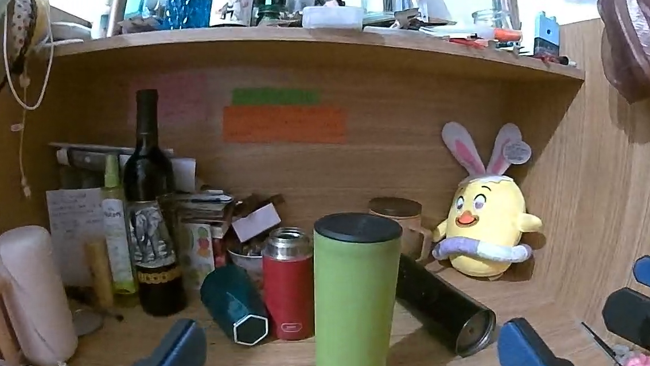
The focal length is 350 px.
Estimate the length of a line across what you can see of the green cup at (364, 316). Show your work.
Real size ≈ 6.0 cm
Endpoints: (315, 315), (392, 317)
Size in pixels = √((392 - 315)² + (317 - 315)²) = 77 px
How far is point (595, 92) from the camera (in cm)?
40.3
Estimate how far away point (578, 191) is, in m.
0.462
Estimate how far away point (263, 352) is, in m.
0.379
